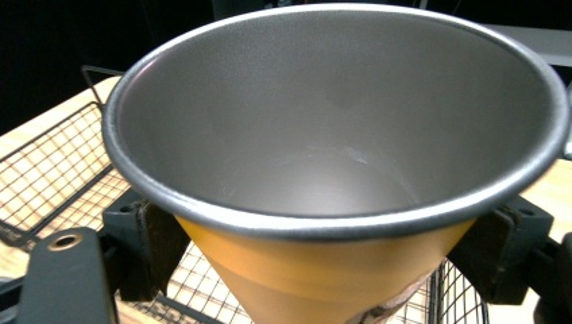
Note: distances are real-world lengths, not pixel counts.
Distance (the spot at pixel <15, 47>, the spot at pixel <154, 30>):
46.4 cm.
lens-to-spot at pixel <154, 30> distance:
122.0 cm.
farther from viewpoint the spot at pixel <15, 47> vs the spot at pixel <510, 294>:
The spot at pixel <15, 47>.
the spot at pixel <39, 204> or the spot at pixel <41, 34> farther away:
The spot at pixel <41, 34>.
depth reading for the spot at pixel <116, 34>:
118.1 cm.
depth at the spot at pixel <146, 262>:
6.8 cm.
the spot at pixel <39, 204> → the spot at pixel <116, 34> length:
111.4 cm.
